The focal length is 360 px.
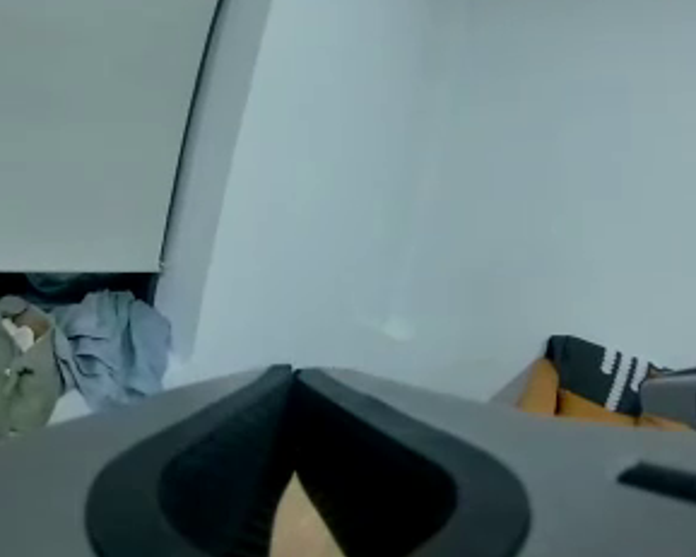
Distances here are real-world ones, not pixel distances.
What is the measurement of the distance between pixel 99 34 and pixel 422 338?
1695mm

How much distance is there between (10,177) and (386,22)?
135.7 cm

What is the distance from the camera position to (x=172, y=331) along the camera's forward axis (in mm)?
1036

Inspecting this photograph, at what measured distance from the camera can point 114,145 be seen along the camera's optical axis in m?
0.766

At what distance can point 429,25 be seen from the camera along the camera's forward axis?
1.469 metres

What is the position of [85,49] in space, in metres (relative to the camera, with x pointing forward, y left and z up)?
(0.603, 0.613, 0.516)

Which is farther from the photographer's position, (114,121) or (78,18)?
(114,121)

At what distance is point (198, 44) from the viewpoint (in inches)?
32.75

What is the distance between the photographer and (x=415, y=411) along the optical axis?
0.091 metres

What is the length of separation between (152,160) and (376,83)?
877 mm

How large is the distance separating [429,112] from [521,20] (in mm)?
625

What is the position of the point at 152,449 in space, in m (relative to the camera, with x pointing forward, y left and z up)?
(0.068, 0.038, -0.037)

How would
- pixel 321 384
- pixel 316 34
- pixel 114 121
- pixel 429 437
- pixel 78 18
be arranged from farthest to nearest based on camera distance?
pixel 316 34
pixel 114 121
pixel 78 18
pixel 321 384
pixel 429 437

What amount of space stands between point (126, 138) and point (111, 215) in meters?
0.212

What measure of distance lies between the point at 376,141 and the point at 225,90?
69.3 centimetres

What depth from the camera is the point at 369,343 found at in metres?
1.867

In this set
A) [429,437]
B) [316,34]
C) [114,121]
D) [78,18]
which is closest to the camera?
[429,437]

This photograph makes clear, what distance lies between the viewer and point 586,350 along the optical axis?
1.347 meters

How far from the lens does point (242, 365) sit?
1.171m

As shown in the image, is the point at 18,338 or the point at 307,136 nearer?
the point at 18,338

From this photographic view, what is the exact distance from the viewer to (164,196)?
944 millimetres

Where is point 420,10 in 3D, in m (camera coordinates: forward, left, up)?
(1.363, -0.367, 1.183)

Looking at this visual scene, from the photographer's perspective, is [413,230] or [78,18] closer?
[78,18]
